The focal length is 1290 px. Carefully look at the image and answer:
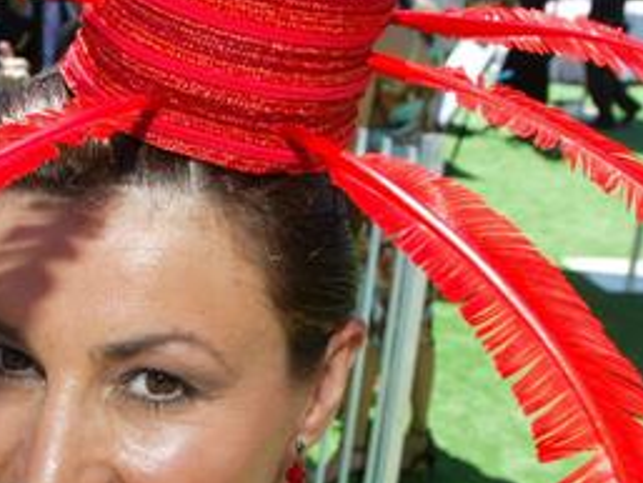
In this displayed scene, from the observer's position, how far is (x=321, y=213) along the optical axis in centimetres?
129

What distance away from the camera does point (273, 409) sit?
3.93 feet

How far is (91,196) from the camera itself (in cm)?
115

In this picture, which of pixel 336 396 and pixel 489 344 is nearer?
pixel 489 344

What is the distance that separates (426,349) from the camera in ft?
16.1

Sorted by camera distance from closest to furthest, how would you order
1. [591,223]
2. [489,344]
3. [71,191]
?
[489,344], [71,191], [591,223]

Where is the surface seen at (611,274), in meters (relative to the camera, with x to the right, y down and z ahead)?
(1.74, 0.20, 8.01)

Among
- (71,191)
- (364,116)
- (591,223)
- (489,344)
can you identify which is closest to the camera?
(489,344)

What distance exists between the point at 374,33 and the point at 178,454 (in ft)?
1.37

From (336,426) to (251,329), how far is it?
388 centimetres

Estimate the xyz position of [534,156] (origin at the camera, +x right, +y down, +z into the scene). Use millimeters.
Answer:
(1746, -700, 10968)

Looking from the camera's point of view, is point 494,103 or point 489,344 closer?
point 489,344

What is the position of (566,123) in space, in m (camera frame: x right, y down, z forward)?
(0.22, -0.11, 1.22)

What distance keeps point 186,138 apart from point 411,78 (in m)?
0.28

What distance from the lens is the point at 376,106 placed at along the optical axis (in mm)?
4506

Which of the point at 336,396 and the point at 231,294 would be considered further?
the point at 336,396

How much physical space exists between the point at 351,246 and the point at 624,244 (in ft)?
25.0

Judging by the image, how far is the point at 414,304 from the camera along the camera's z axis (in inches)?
151

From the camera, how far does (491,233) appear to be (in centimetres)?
106

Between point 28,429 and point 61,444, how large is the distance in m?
0.05

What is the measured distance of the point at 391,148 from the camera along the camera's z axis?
3.54 m

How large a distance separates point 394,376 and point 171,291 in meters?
2.85

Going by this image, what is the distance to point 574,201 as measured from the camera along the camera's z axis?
382 inches
